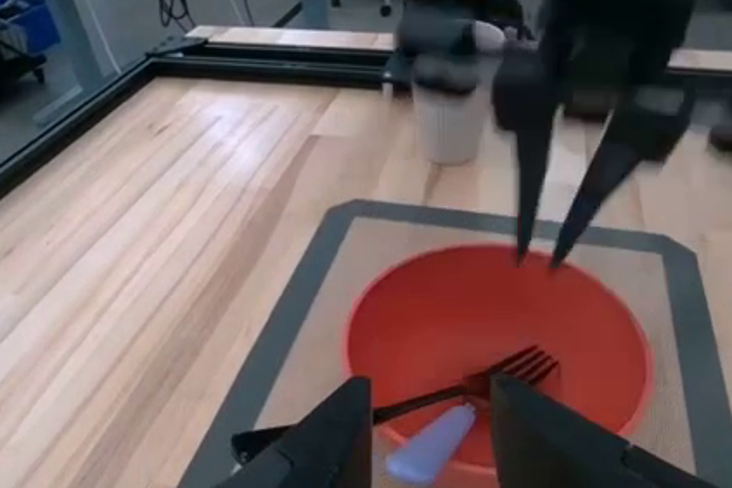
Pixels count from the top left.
> Pushed sideways the long way to the frame's border, which border does the dark-handled fork at (530, 362) hit, right or left?
left
> If you slide a sheet of paper up over the printed photo from its bottom edge, which of the handle at (416, 464) or the white cup at (450, 115) gets hidden first?
the handle
> If only the right half of the picture were kept, would the dark-handled fork at (530, 362) be cropped out?
no
> A list sorted from nearest to farthest from the camera puts the white cup at (450, 115) before the handle at (416, 464). Is that order correct or wrong?
wrong
> After turning the picture upside down, would the dark-handled fork at (530, 362) end up nearer the top edge than the white cup at (450, 115)?
yes
